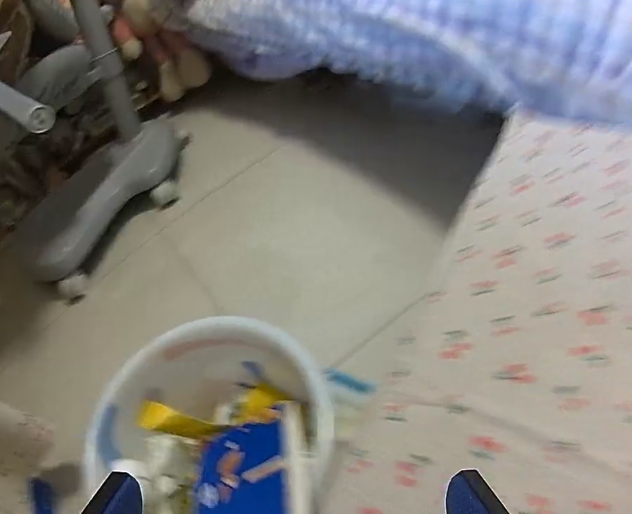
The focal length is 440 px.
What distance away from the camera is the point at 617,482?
155 millimetres

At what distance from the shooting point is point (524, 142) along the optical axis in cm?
35.9

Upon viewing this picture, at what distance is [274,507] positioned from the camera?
0.639ft

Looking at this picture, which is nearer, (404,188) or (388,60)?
(388,60)

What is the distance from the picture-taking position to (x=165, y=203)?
42.20 inches

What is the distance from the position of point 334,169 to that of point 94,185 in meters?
0.642

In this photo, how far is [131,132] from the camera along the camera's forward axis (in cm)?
114.9

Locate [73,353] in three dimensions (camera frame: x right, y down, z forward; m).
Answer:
(-0.521, 0.183, 0.816)

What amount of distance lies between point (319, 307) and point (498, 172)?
41.9 centimetres

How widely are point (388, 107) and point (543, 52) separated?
67.4 cm

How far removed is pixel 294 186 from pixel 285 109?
40.0 cm

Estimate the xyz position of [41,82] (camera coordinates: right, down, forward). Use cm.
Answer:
(-55.8, -40.8, 74.1)

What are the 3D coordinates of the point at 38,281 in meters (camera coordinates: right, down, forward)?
(-0.784, 0.030, 1.064)

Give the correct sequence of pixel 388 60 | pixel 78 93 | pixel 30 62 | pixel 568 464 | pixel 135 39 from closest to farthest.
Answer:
1. pixel 568 464
2. pixel 388 60
3. pixel 30 62
4. pixel 78 93
5. pixel 135 39

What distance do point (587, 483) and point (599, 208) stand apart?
0.663 ft

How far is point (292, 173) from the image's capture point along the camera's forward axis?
38.76 inches

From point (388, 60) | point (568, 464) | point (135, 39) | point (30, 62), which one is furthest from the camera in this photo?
point (135, 39)

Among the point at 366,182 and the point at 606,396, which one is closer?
the point at 606,396

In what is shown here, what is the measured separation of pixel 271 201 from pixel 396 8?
489mm

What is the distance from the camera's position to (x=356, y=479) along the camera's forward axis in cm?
20.7

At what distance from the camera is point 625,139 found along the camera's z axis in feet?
1.038

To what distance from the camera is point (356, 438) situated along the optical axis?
0.738 ft

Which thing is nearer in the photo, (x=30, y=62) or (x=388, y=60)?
(x=388, y=60)
